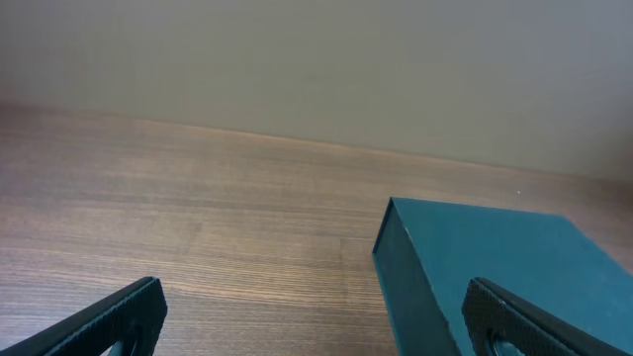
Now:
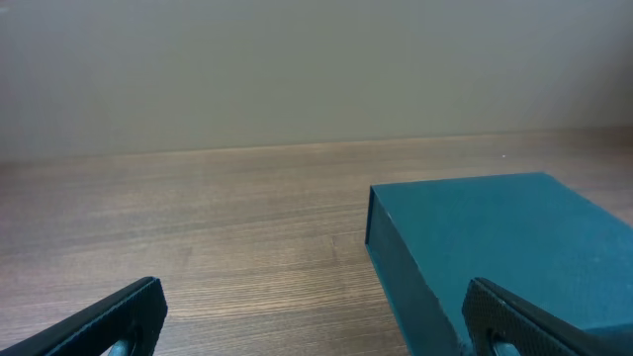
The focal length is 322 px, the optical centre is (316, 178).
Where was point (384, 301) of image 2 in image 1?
[384, 313]
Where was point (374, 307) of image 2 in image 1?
[373, 317]
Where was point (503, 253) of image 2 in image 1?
[516, 289]
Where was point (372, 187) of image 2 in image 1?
[392, 198]
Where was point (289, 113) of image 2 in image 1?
[315, 109]
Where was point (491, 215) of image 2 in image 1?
[506, 248]
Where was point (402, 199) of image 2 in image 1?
[420, 216]
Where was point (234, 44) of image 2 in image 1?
[275, 32]
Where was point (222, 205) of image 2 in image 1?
[235, 187]
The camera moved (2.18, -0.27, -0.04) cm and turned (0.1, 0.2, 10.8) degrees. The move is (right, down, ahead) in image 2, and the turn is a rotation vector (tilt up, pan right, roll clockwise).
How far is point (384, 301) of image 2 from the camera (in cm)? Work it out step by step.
Same point in image 1: (384, 313)
Lens distortion: small
Without the rotation = (384, 313) rotated by (-0.1, -0.2, -10.8) degrees = (407, 299)
Parallax in x = 407 − 384 = 23 px
Pixels from centre = 407 − 316 = 91 px
Depth = (focal length × move right − pixels from centre × move ahead) ÷ parallax = (322 × 2.18 − 91 × (-0.04)) ÷ 23 = (701.96 − (-3.64)) ÷ 23 = 705.6 ÷ 23 = 30.7 cm
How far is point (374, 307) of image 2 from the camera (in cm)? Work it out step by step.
Same point in image 1: (373, 317)
Lens distortion: small
Without the rotation = (373, 317) rotated by (-0.1, -0.2, -10.8) degrees = (397, 305)
Parallax in x = 397 − 374 = 23 px
Pixels from centre = 397 − 316 = 81 px
Depth = (focal length × move right − pixels from centre × move ahead) ÷ parallax = (322 × 2.18 − 81 × (-0.04)) ÷ 23 = (701.96 − (-3.24)) ÷ 23 = 705.2 ÷ 23 = 30.7 cm
